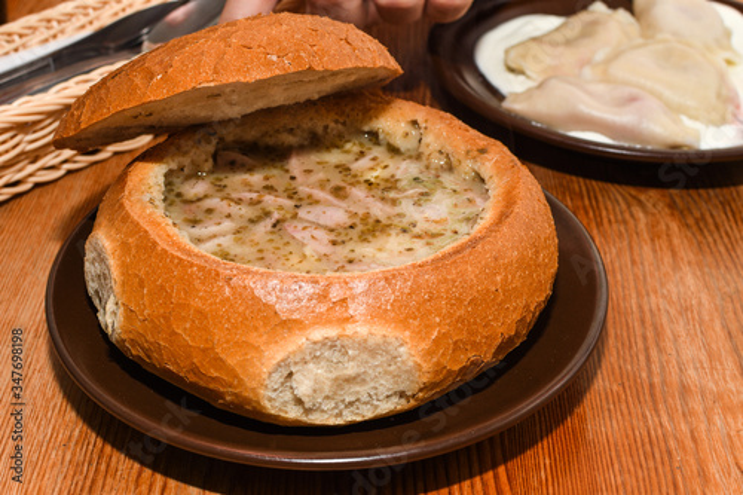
How far back from the lens is the bread bowl crust near column 300, row 308? Reply in plain English.
40.8 cm.

What's the camera depth reading for the spot at pixel column 445, row 177? Reply in plain English.
About 51.8 cm from the camera.

What is the distance between the camera and the bread bowl near column 311, row 303? Reply in plain English.
About 40.8 cm.

Which would the camera see as farther away: the spot at pixel column 312, row 308 or the spot at pixel column 624, row 361? Reply in plain English.
I think the spot at pixel column 624, row 361.

Depth to the brown ceramic plate near column 354, row 442, please. Reply in plain English.
I'd estimate 40.7 cm.

what is distance of the bread lid to the camera
Reply in plain English.
Around 44.0 cm.

What distance is the spot at pixel column 107, row 95 from the camera at? Reply in plain English.
It's 45.4 cm away.

